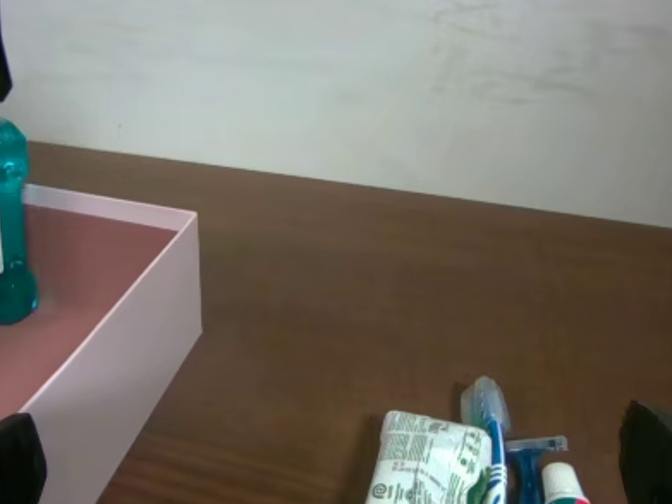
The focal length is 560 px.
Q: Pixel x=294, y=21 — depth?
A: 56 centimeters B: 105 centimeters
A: A
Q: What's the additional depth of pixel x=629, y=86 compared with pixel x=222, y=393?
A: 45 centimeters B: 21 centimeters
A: B
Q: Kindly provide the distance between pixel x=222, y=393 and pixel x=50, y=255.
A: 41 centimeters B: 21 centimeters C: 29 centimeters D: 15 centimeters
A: D
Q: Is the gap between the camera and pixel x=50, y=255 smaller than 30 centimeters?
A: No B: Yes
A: A
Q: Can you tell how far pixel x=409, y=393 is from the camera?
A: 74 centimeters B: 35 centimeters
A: B
